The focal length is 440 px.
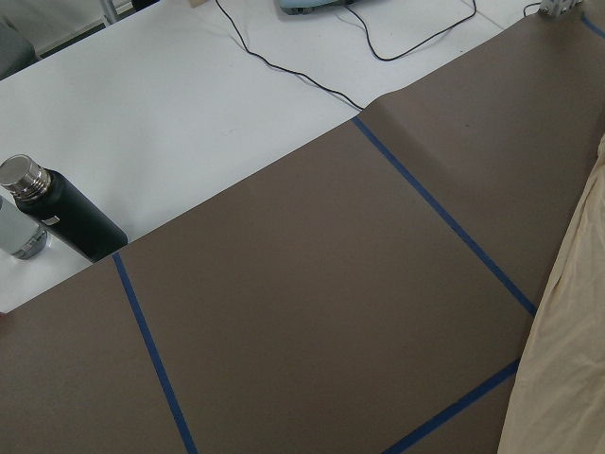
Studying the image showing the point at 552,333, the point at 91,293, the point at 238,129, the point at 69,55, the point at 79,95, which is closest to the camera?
the point at 552,333

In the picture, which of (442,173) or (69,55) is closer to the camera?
(442,173)

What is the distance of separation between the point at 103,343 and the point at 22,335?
120 millimetres

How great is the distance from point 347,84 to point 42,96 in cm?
66.9

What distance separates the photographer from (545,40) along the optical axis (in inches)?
26.97

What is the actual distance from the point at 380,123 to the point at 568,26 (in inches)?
13.73

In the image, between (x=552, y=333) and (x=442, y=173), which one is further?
(x=442, y=173)

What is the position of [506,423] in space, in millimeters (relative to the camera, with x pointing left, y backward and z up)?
(-205, -442, -195)

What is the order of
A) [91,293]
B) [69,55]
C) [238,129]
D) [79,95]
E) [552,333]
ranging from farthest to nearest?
[69,55] → [79,95] → [238,129] → [91,293] → [552,333]

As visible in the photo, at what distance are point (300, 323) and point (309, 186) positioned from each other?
0.646 feet

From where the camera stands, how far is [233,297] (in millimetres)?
556

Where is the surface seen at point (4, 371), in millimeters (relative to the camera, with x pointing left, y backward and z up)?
(378, -553, -179)

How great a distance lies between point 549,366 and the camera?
0.461 m

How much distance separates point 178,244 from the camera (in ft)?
1.990

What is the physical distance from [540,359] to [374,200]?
0.881 ft

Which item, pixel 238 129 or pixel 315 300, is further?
pixel 238 129

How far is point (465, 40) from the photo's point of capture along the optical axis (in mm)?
858

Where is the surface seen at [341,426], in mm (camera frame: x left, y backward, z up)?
(-41, -466, -208)

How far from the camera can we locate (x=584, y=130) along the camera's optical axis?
597 millimetres

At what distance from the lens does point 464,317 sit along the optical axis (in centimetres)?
50.2

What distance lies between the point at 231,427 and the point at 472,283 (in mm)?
320

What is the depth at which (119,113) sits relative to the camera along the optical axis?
2.959ft

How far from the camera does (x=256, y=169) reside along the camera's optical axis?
77.9 cm
